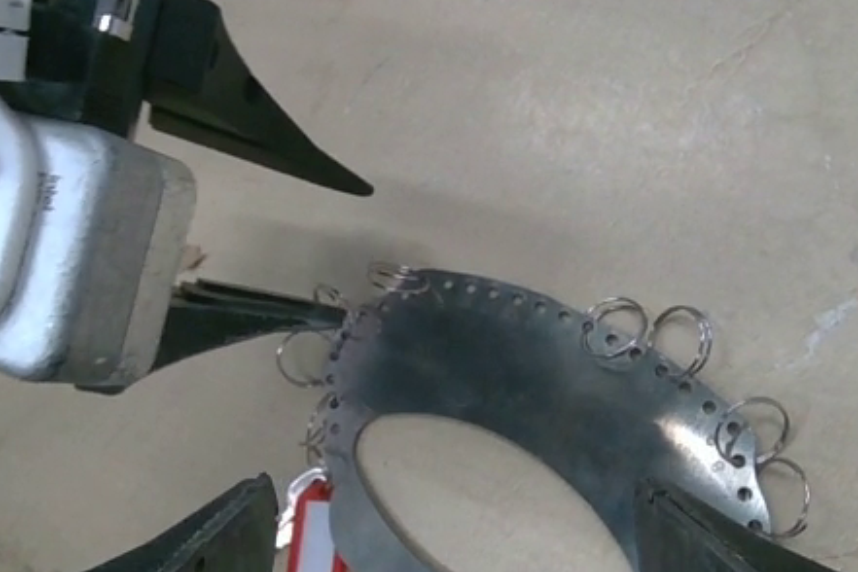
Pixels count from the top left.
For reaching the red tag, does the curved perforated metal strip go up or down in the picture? Down.
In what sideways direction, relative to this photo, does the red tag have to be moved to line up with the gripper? Right.
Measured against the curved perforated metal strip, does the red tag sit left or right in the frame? Left.
